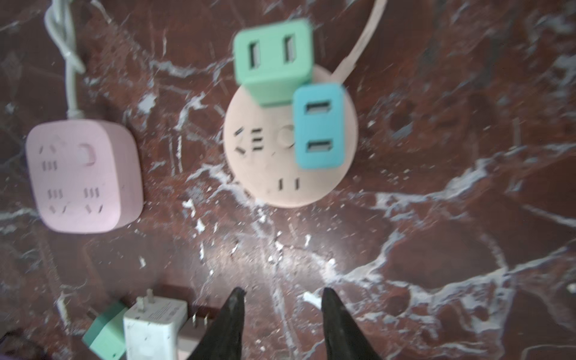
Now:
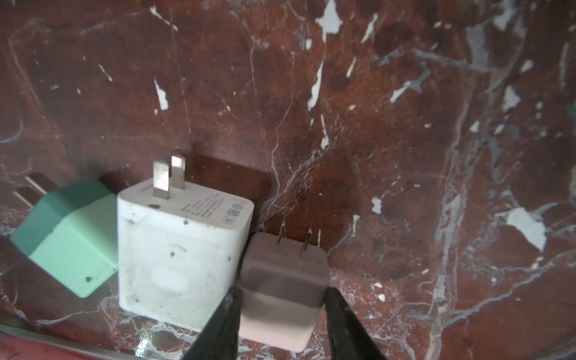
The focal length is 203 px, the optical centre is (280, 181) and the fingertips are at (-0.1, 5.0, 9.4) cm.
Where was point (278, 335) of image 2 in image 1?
out of view
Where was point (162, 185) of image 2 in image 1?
[140, 307]
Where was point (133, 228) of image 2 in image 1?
[130, 329]
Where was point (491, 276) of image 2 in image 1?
[311, 329]
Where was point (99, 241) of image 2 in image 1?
[118, 335]
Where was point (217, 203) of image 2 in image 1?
[166, 309]
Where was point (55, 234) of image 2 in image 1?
[100, 334]
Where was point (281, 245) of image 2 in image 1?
[198, 325]
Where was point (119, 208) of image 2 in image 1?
[124, 321]
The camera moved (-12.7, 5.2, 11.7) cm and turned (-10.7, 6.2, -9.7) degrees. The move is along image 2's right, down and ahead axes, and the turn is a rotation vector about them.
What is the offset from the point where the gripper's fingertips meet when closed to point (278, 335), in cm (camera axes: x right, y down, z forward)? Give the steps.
In image 1: out of view, so can't triangulate
Depth by eye ≈ 9.7 cm
Right of the camera ≈ -0.1 cm
Down from the camera ≈ 6.9 cm
Offset = (right, down, depth) - fingertips = (-0.1, 6.9, 9.7) - (-0.1, 5.0, 9.4) = (0.0, 1.9, 0.3) cm
Between the fingers? no
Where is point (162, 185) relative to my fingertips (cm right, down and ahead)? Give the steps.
In image 1: (140, 307)
Lens distortion: small
Corrected for the turn = (140, 307) rotated by (10.7, -6.2, 9.7) degrees = (102, 242)
Parallax in x = 102 - 162 = -60 px
Pixels from centre = 102 - 280 = -178 px
Depth = (focal length · move right - pixels from centre · move ahead) / parallax = (203 · (-12.7) - (-178) · 11.7) / (-60) = (-2578.1 - (-2082.6)) / (-60) = -495.5 / (-60) = 8.3 cm
Right of the camera = (x - centre x) · depth / focal length = (162 - 280) · 8.3 / 203 = -4.8 cm
Down from the camera = (y - centre y) · depth / focal length = (185 - 181) · 8.3 / 203 = 0.2 cm
Offset = (right, down, depth) - fingertips = (-4.8, 0.2, 8.3) - (-0.1, 5.0, 9.4) = (-4.7, -4.8, -1.1) cm
Between the fingers? no
